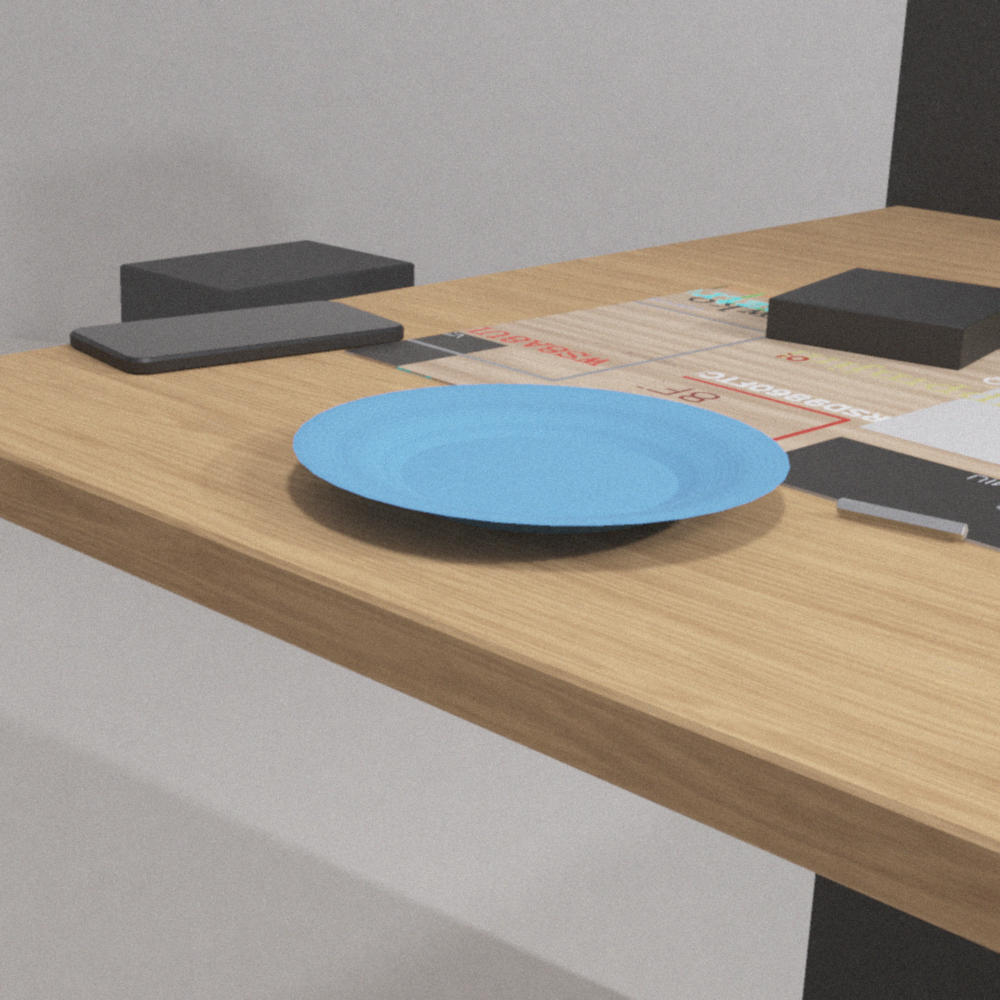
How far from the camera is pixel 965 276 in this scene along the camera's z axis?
3.682 ft

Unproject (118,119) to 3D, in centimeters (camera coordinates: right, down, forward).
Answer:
(-89.0, -88.7, 415.8)

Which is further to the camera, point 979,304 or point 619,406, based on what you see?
point 979,304

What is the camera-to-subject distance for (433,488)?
0.646 meters

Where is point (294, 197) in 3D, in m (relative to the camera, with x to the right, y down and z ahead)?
(-0.474, -0.698, 4.116)

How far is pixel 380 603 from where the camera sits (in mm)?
554

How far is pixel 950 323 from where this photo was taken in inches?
34.31

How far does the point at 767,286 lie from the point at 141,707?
5.034 feet

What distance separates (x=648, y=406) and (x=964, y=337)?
218mm

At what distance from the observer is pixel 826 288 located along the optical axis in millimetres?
945

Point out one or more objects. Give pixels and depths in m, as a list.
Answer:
- plate (541, 456): 0.690 m

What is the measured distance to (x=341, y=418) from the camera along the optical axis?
0.693 metres

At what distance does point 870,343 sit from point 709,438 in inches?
9.02

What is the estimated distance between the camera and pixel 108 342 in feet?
2.723

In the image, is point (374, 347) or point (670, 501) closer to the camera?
point (670, 501)

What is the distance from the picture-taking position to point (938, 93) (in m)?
1.362

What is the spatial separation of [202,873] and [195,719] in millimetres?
404

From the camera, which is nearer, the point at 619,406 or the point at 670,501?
the point at 670,501
